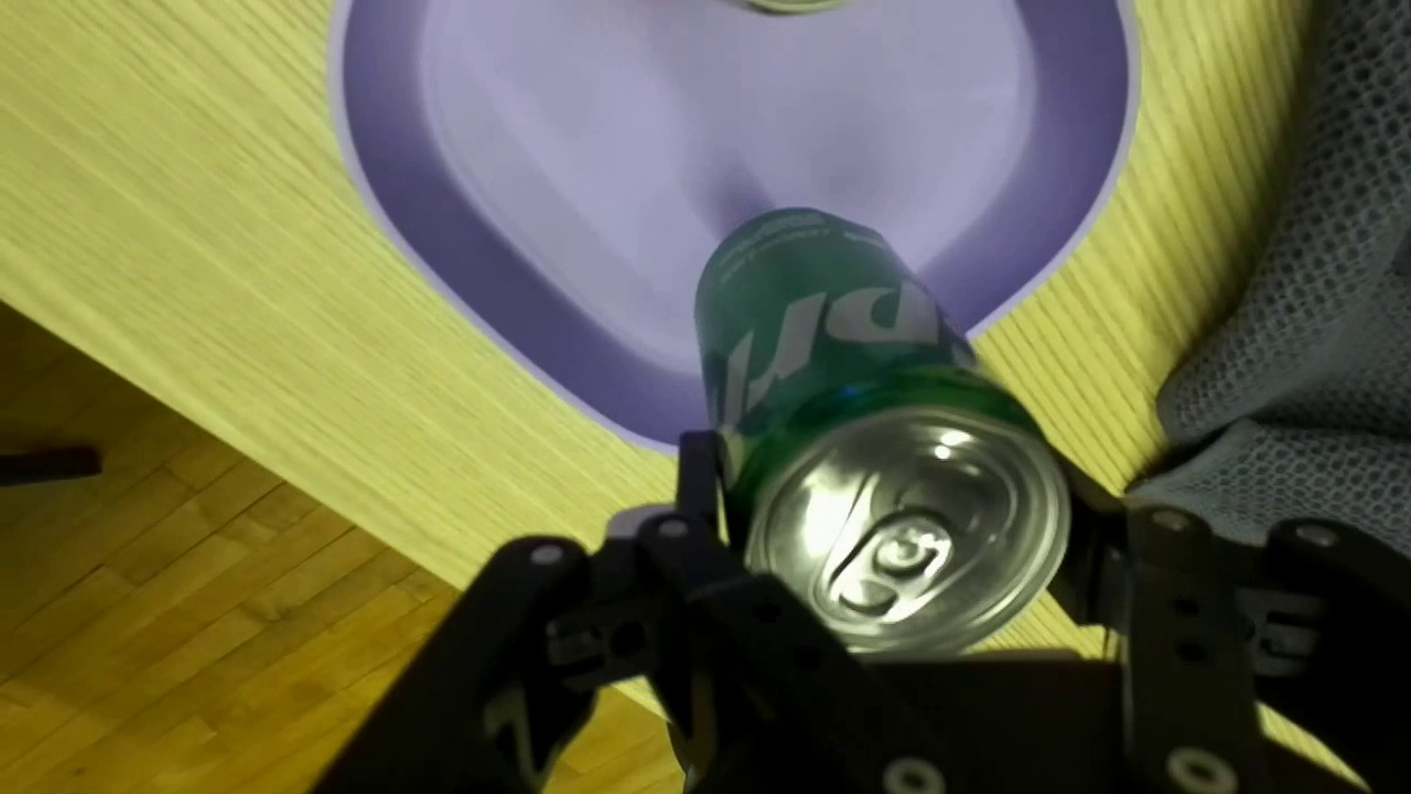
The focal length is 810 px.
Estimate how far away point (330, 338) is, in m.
0.262
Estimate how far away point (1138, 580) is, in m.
0.103
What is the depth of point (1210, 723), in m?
0.077
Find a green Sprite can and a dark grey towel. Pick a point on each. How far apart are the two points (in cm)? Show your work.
Green Sprite can: pixel (898, 486), depth ≈ 13.6 cm
Dark grey towel: pixel (1301, 371), depth ≈ 27.9 cm
Offset in the image plane ≈ 17.3 cm
Depth offset = 27.9 - 13.6 = 14.3 cm
Distance = √(offset in the image plane² + depth offset²) = √(17.3² + 14.3²) = 22.4 cm
